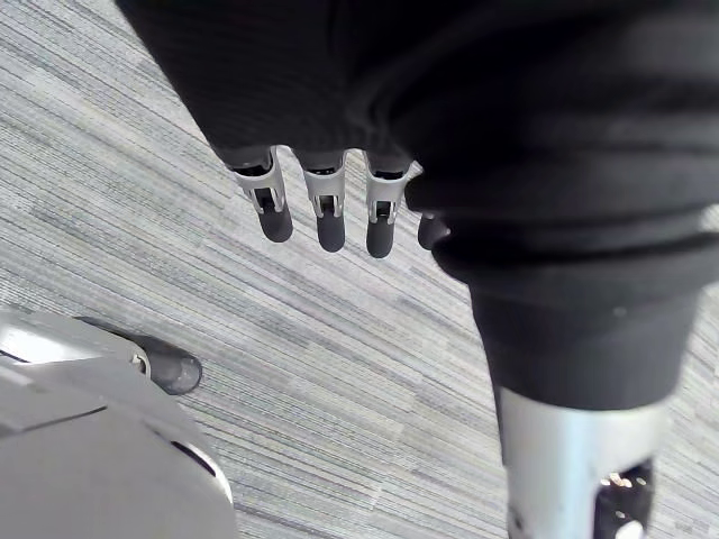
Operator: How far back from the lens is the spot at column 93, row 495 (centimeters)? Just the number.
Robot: 11.4
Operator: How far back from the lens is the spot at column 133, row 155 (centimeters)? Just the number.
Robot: 49.1
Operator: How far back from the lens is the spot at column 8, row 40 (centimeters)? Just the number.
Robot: 44.3
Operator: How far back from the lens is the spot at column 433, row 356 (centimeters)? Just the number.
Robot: 65.9
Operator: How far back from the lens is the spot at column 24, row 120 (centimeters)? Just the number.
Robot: 44.7
